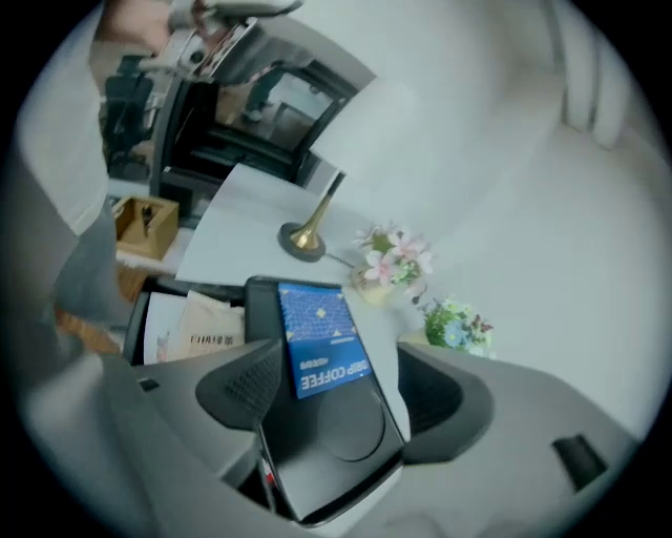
How far back from the lens is the point at [427, 317] (millimeters)? Return JSON. Answer: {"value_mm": 298}
How far back from the lens is the point at [334, 346] (millimeters)? Return JSON. Answer: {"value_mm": 164}
How far back from the lens is the point at [373, 343] (millimeters)? Return JSON. Answer: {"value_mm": 305}
